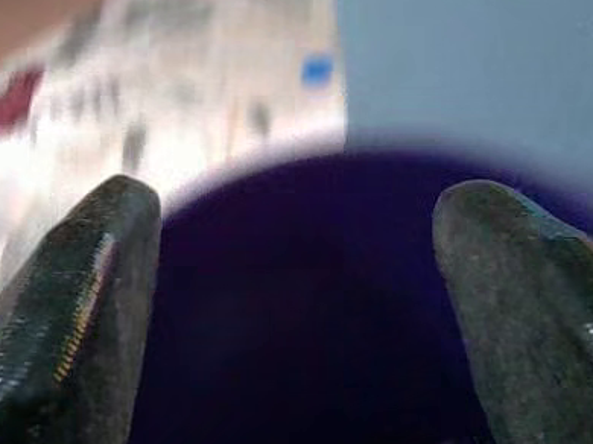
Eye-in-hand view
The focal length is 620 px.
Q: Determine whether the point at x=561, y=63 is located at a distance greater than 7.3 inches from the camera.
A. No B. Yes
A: B. Yes
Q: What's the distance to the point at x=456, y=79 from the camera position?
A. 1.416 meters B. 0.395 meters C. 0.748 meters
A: B. 0.395 meters
